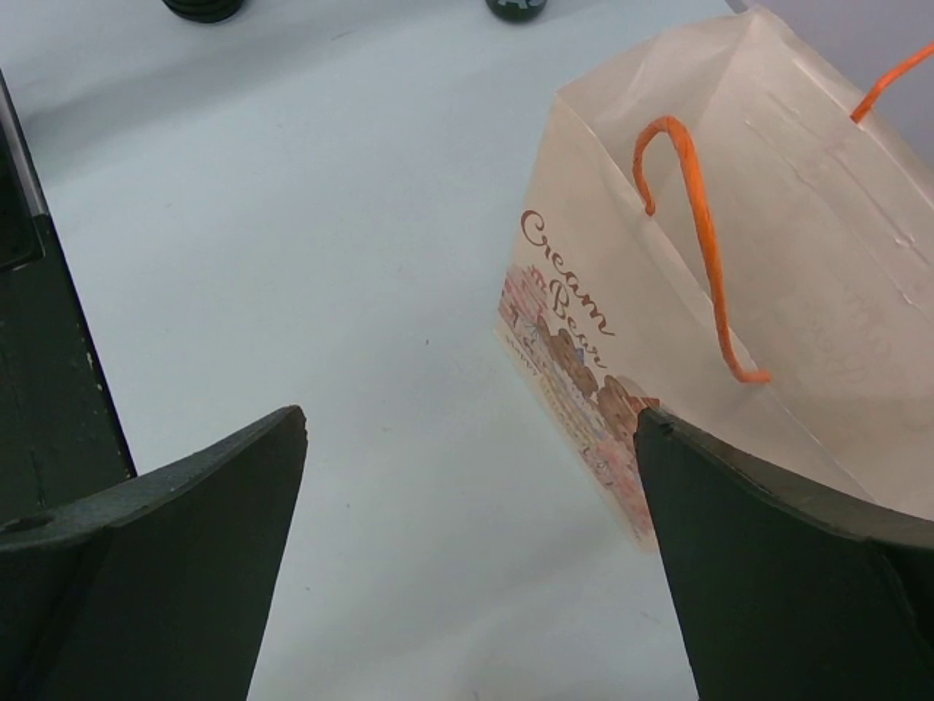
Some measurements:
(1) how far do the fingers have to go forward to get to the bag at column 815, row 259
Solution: Depth-wise, along the approach, the bag at column 815, row 259 lies in front of the fingers by 149 mm.
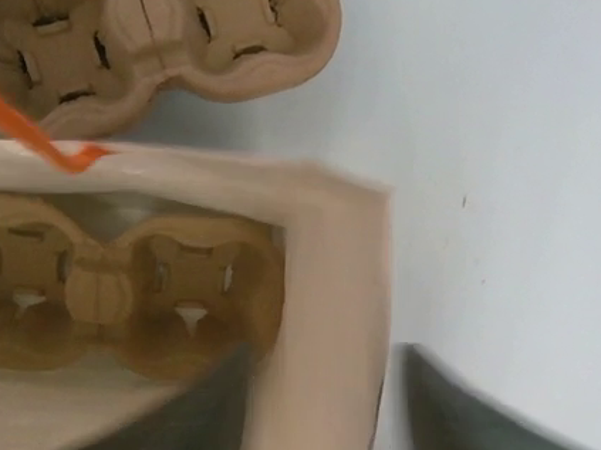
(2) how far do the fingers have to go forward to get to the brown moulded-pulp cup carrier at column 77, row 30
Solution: Depth-wise, along the approach, the brown moulded-pulp cup carrier at column 77, row 30 lies in front of the fingers by 243 mm.
